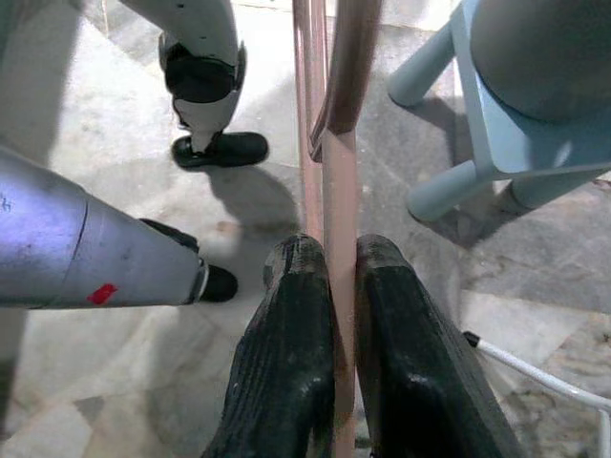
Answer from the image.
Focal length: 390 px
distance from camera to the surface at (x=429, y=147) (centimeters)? 84.0
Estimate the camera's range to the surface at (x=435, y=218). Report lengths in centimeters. 79.3
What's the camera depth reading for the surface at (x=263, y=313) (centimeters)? 6.8
